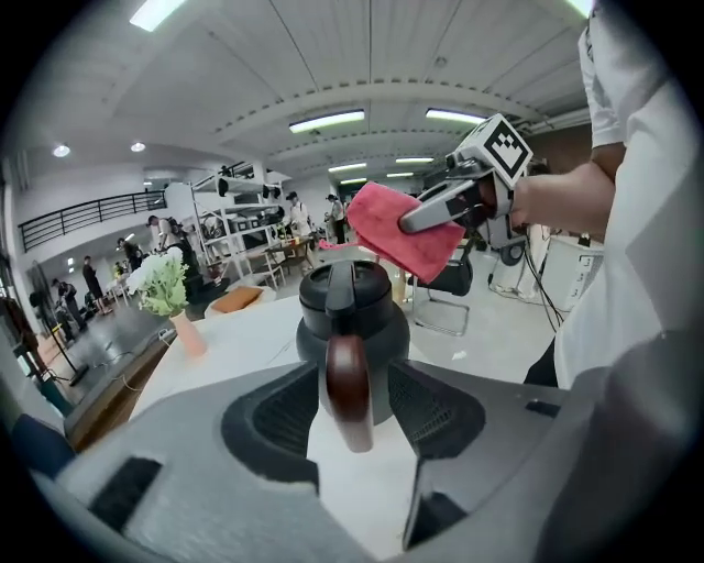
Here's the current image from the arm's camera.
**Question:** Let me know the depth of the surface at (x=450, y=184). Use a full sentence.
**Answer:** From the viewpoint of this photo, the surface at (x=450, y=184) is 0.2 metres away.

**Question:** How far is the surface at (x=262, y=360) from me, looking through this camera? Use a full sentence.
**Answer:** The camera is separated from the surface at (x=262, y=360) by 0.3 metres.

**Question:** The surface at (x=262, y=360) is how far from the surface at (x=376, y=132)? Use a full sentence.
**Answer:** A string stretched from the surface at (x=376, y=132) to the surface at (x=262, y=360) would measure 4.7 metres.

